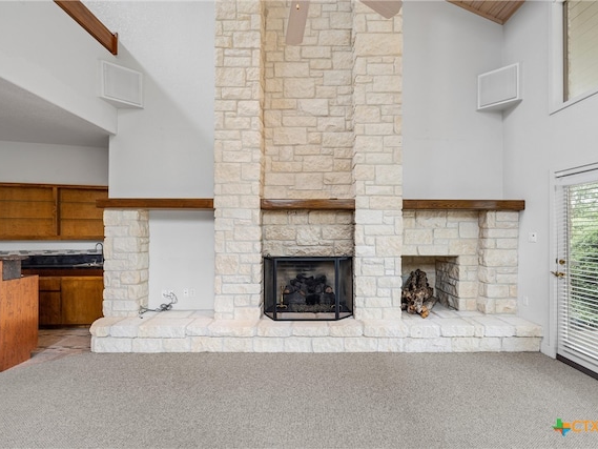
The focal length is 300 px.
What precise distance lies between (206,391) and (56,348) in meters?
1.95

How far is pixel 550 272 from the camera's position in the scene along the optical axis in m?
2.82

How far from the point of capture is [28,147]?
407 centimetres

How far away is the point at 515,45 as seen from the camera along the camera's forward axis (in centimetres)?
332

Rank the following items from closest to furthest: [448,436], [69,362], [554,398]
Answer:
[448,436] < [554,398] < [69,362]

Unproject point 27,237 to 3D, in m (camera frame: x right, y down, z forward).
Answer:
(-3.51, 0.16, 4.04)

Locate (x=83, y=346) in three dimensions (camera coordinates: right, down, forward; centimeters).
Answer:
(-219, 124, 316)

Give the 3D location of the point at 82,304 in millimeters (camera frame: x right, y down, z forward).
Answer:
(-2561, 947, 3675)

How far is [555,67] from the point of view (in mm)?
2784

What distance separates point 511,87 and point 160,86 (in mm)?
3904

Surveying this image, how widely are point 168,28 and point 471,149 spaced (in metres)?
3.80

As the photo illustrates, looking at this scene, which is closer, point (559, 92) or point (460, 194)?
point (559, 92)

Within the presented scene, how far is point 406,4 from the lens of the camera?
3.53 m

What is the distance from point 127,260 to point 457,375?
10.8 feet

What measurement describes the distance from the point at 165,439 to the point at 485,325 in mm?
2817

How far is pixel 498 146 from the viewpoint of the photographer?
11.6 feet

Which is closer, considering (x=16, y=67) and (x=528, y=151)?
(x=16, y=67)

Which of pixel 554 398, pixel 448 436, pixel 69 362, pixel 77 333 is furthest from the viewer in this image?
pixel 77 333

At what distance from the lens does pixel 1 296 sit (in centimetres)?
258

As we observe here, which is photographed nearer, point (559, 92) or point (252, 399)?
point (252, 399)

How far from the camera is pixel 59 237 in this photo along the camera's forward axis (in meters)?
4.10

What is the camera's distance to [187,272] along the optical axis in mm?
3553

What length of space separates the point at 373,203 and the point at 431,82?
1.72 meters
